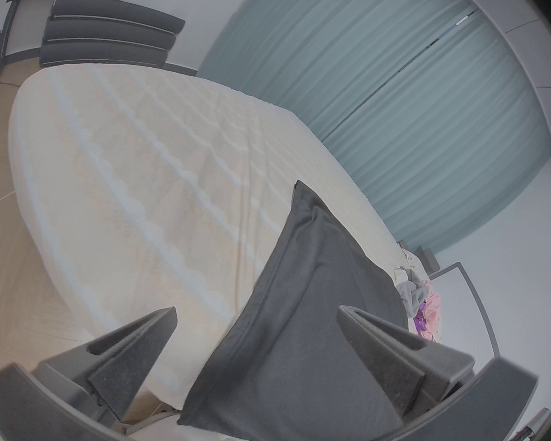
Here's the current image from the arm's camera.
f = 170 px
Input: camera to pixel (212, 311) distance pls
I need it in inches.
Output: Its depth is about 5.4in.
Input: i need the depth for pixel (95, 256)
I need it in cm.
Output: Around 9.0cm.
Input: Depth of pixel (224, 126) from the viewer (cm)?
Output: Estimated at 33.7cm.
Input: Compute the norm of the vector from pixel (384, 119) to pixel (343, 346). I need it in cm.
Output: approx 171.6cm
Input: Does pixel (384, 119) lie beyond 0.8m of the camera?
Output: yes
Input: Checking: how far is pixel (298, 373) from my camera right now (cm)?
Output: Maybe 14.9cm.
